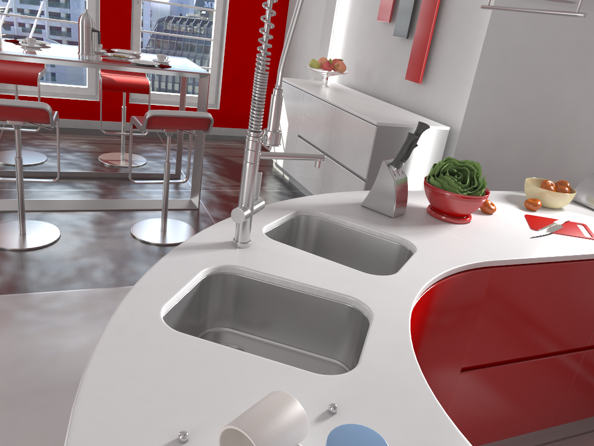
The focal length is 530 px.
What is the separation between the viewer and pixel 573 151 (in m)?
2.67

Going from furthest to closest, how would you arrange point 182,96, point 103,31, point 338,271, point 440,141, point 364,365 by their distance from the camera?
point 103,31, point 182,96, point 440,141, point 338,271, point 364,365

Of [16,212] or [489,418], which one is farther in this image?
[16,212]

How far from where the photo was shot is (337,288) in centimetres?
126

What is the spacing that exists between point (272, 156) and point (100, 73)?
3.71 meters

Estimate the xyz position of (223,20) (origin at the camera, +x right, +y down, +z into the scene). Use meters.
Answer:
(-0.82, -2.25, 5.83)

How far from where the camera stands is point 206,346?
98 centimetres

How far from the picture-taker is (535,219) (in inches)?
78.2

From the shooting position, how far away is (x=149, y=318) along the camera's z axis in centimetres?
104

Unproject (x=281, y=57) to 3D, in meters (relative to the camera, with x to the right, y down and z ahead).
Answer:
(-0.03, -0.35, 1.12)

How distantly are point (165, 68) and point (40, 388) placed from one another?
221 cm

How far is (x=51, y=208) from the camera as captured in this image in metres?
3.55

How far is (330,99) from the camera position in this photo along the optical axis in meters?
4.12

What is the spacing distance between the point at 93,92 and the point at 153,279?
502 centimetres

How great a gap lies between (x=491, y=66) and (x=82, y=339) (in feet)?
8.89

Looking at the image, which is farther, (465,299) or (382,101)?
(382,101)

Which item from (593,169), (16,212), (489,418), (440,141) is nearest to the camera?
(489,418)

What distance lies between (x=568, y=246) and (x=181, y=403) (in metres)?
1.47

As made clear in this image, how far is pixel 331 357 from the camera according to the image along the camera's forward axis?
1.30 m

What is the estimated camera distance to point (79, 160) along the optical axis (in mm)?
4605

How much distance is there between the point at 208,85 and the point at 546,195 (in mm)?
2348

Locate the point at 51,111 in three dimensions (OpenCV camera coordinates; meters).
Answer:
(-1.28, -0.58, 2.75)

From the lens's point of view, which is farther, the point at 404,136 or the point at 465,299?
the point at 404,136
